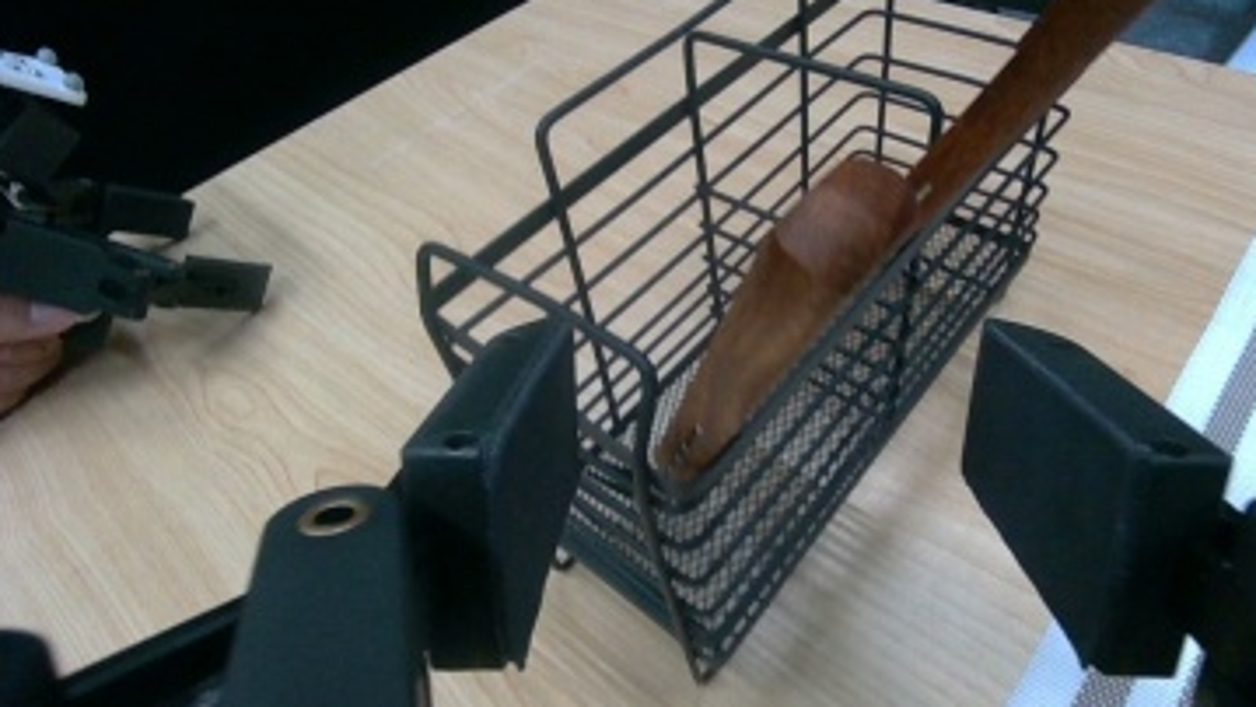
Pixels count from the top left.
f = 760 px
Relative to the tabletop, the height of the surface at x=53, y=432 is 0 cm.
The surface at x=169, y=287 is 4 cm above the tabletop.
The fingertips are 16 cm off the tabletop.
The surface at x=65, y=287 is 6 cm above the tabletop.
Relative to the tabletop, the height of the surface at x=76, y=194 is 5 cm.
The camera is 24 cm above the tabletop.
